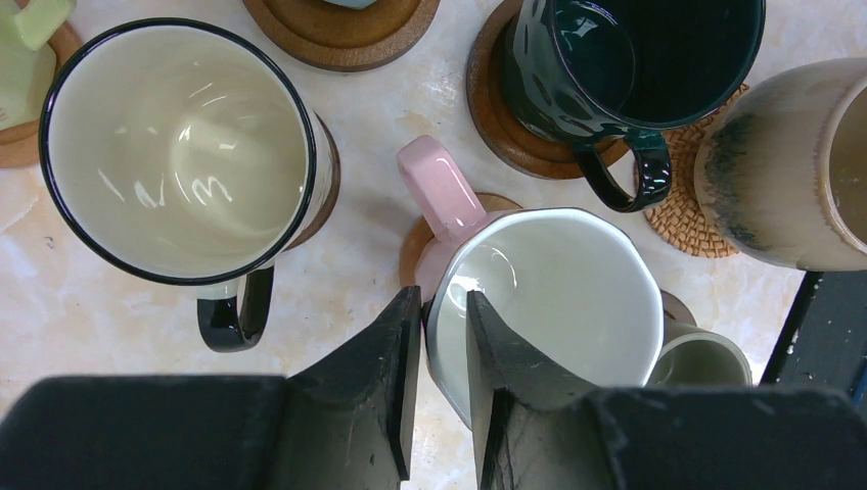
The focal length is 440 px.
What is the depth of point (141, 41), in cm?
14.6
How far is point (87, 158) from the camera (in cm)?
15.3
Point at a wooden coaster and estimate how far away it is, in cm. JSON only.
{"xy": [26, 153], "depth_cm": 22.0}
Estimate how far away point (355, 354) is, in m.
0.089
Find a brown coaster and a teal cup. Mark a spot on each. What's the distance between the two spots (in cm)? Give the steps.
Brown coaster: pixel (345, 40), depth ≈ 23.0 cm
Teal cup: pixel (622, 68), depth ≈ 24.3 cm
Gap across the image ≈ 15.1 cm
Depth gap = 24.3 - 23.0 = 1.3 cm
Straight-line distance = √(gap across the image² + depth gap²) = √(15.1² + 1.3²) = 15.2 cm
